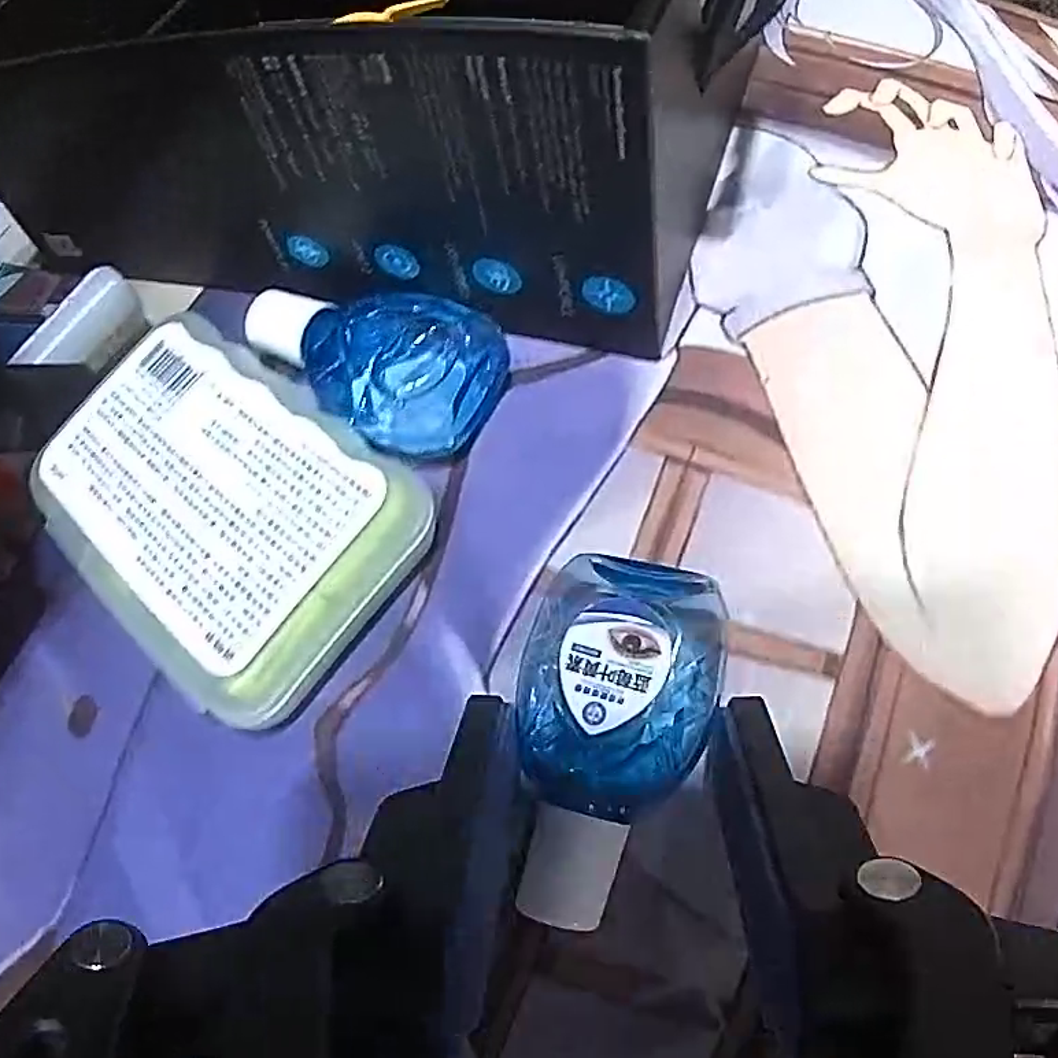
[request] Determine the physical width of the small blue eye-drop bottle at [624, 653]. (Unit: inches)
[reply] approximately 1 inch
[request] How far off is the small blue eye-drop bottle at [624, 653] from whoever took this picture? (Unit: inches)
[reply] approximately 4 inches
